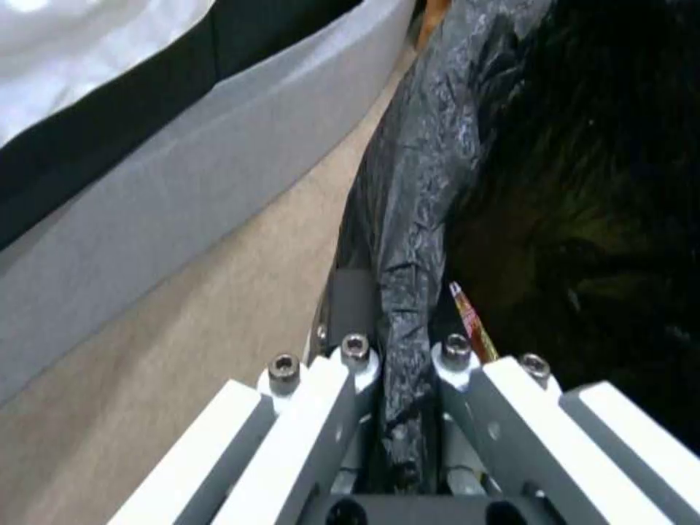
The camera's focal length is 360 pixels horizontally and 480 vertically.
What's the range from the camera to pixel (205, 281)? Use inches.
21.6 inches
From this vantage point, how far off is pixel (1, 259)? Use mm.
335 millimeters
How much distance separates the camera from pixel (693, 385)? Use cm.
20.0 centimeters
